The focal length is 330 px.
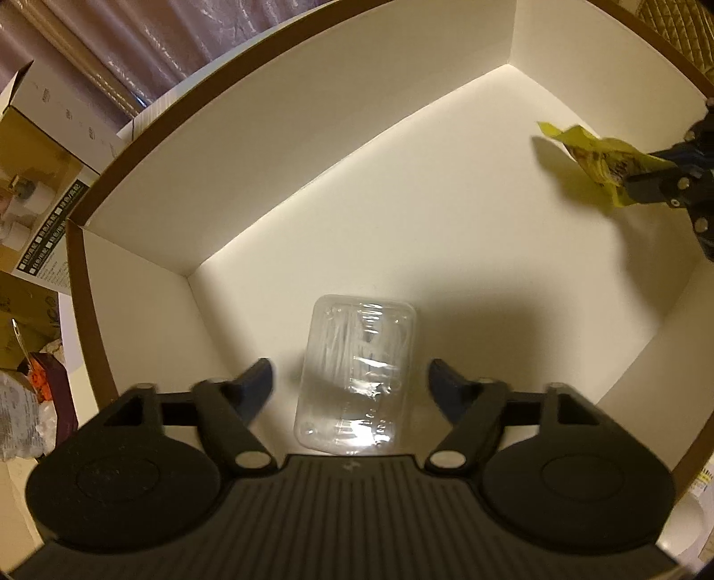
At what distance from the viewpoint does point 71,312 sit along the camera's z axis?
10.39 inches

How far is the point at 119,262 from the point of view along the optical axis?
159 mm

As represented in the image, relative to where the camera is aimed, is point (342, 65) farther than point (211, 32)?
No

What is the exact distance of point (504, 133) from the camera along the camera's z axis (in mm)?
213

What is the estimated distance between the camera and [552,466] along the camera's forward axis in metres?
0.050

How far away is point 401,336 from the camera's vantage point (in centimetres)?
18.2

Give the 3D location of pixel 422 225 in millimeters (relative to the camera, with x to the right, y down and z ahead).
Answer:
(46, -37, 208)

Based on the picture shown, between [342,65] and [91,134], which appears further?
[91,134]

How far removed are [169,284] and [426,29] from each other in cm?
24.1

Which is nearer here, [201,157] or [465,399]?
[465,399]

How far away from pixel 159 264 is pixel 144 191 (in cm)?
6.7

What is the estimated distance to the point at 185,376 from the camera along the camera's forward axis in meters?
0.158

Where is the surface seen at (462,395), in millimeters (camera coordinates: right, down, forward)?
(36, 36, 100)

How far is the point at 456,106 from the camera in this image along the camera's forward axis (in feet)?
0.743

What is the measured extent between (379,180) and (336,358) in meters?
0.125

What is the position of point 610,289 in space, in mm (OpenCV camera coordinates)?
(169, 4, 169)

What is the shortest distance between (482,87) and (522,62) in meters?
0.052

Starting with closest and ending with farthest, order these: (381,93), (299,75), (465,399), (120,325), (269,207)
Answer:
1. (465,399)
2. (120,325)
3. (299,75)
4. (381,93)
5. (269,207)

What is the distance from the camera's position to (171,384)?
0.142 m

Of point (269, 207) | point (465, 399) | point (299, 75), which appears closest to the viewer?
point (465, 399)

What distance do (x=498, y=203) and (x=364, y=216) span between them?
91mm

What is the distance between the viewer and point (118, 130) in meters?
0.941

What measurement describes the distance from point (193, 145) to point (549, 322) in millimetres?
226
